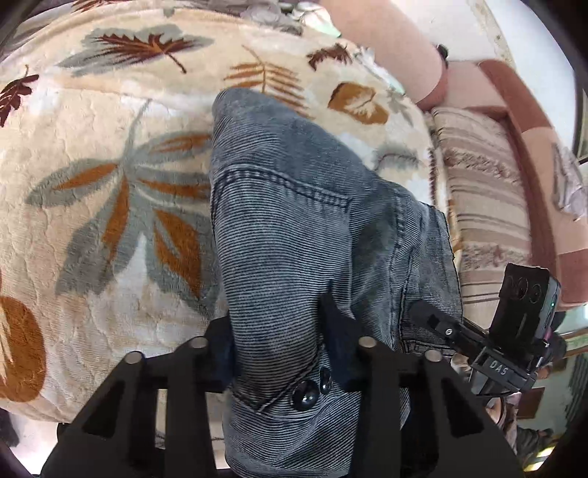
Question: Who's farther from the camera here, the point at x=149, y=213 or the point at x=237, y=259?
Answer: The point at x=149, y=213

Question: What's the length of the vector from the cream blanket at x=110, y=121 to the point at x=118, y=162?
Answer: Roughly 3.9 centimeters

Question: Less than 9 centimeters between the lens and the cream blanket at x=110, y=121? True or false?
Answer: False

Question: Tell me how far it is between the point at x=149, y=213 and the point at x=138, y=273.
Answer: Roughly 3.7 centimeters

Question: Distance of the point at x=138, y=273 from the lens?
Answer: Roughly 11.3 centimeters

Question: How far is the point at x=118, y=162 from me, looking through this camera?
Answer: Roughly 11.5 centimeters

